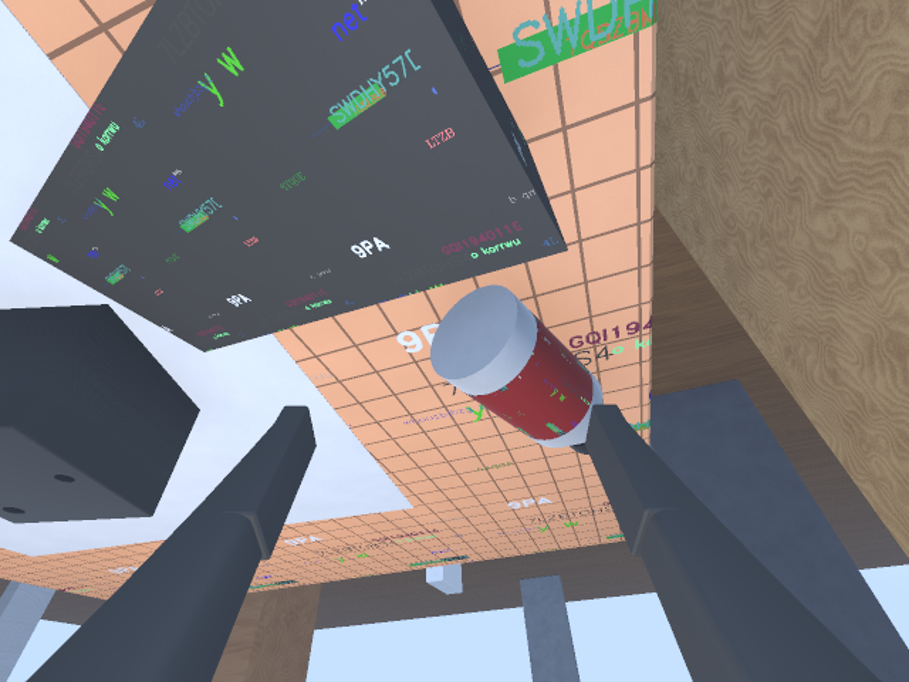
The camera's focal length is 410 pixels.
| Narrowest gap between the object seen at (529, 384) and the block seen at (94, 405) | 0.146 metres |
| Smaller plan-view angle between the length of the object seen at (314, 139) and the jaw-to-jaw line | 34° |
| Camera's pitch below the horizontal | 43° |
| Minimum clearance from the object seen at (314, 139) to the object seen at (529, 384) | 0.043 metres |
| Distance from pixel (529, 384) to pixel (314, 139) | 0.119 metres |
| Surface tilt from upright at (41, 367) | 0° |
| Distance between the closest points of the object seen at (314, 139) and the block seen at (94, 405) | 0.004 metres |
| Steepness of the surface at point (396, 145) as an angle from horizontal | 19° |
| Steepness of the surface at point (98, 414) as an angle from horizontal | 90° |
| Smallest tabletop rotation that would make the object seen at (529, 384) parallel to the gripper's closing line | 50° |
